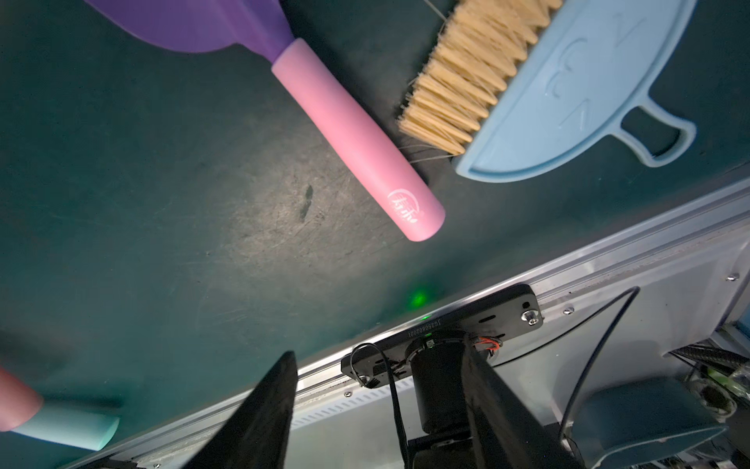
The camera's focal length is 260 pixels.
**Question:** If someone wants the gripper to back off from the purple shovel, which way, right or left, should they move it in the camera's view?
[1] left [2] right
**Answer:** 2

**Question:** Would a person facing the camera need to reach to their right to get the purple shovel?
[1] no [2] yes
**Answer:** 2

